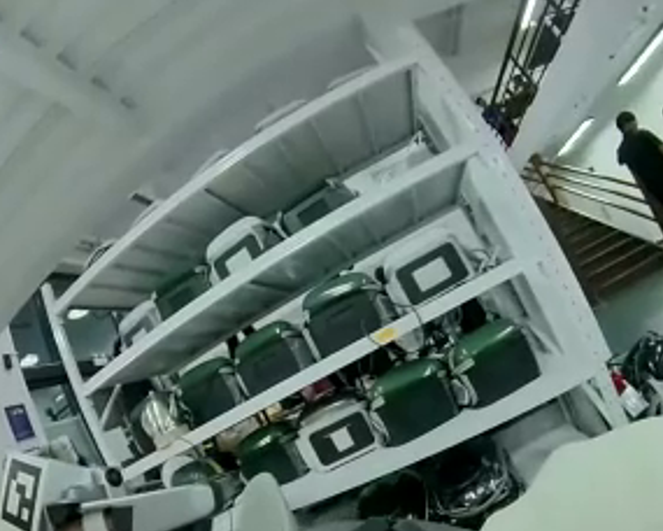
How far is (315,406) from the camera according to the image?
130.2cm

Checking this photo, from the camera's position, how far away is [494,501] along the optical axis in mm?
950

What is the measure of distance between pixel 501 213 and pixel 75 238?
2.634m

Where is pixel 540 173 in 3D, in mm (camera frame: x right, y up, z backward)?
(3436, 1698, -5358)

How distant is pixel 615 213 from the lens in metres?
3.894

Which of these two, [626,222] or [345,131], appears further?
[626,222]

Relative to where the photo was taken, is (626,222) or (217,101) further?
(626,222)

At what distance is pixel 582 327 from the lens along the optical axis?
3.067 feet

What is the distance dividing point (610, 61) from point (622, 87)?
626 millimetres

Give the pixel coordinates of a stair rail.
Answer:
(594,192)

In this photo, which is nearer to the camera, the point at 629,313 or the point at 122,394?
the point at 122,394

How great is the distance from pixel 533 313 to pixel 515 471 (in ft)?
2.388

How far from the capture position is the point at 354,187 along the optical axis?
6.078 ft

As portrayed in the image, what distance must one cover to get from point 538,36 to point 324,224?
5.004m

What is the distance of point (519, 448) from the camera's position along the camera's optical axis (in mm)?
1394

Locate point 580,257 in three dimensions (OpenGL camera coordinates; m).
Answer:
(3.020, 0.228, -3.709)

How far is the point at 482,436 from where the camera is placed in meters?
1.265

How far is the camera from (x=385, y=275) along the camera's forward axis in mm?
1275
